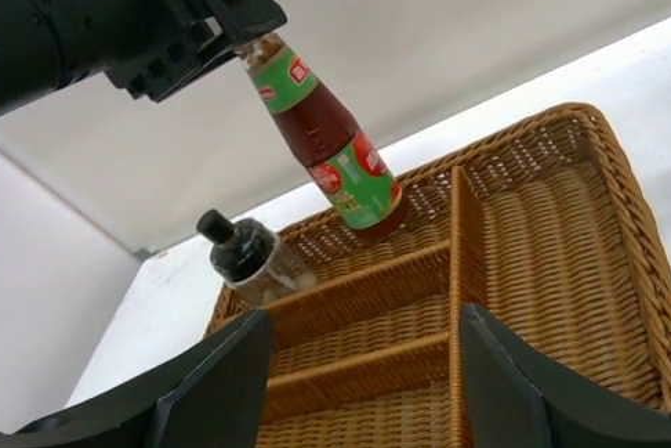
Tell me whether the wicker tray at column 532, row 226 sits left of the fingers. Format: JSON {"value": false}
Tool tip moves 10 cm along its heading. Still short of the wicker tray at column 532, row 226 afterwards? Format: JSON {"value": true}
